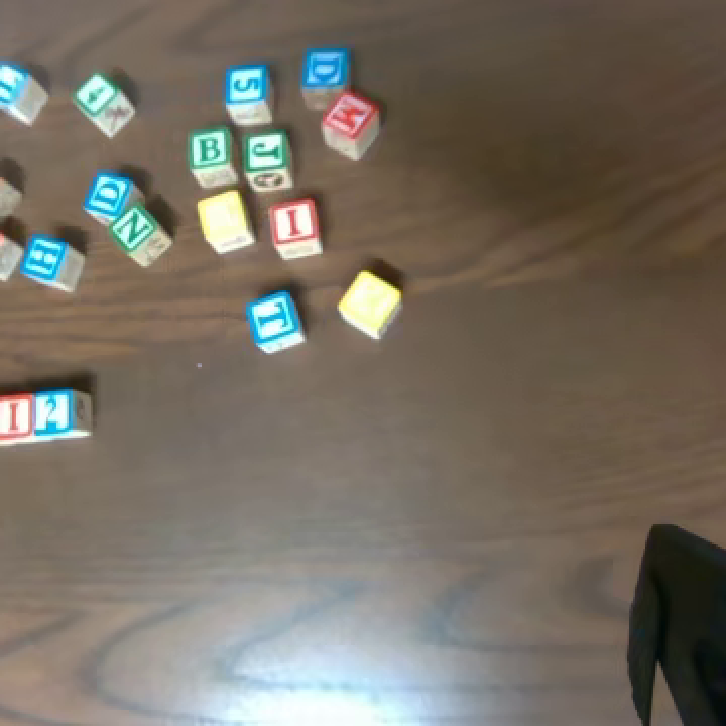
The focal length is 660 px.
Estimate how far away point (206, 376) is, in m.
0.471
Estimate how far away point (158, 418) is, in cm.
47.2
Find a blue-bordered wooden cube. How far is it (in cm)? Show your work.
Pixel: (271, 313)
Edge pixels: (265, 297), (284, 348)
Size in pixels = √((284 - 265)² + (348 - 297)²) = 54 px
True size ≈ 3.6 cm
Distance from the camera = focal length · true size / size in pixels = 660 · 3.6 / 54 = 44.0 cm
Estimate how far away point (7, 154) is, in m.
0.538
